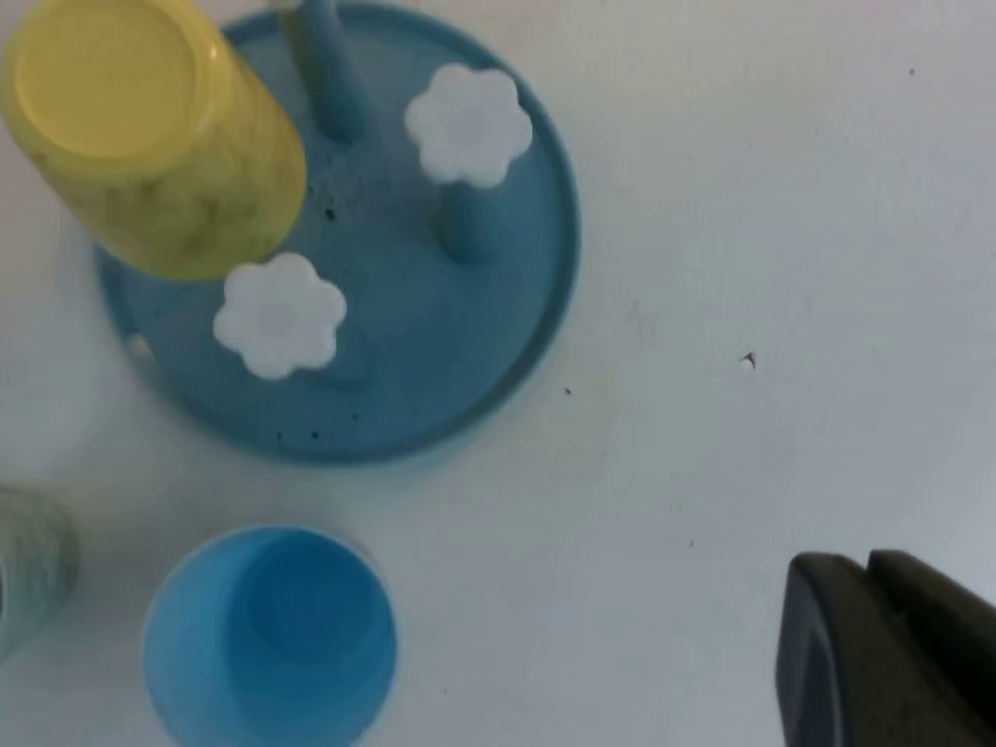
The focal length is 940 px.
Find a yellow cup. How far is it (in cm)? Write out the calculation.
Location: (157, 131)
Edge pixels: (65, 203), (238, 56)
Apparent size = sqrt((238 - 65)^2 + (203 - 56)^2) = 227 px
Real size ≈ 6.3 cm
Distance = focal length * real size / apparent size = 940 * 6.3 / 227 = 26.1 cm
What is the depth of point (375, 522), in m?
0.388
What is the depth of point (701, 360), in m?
0.402
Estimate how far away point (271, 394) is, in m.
0.390
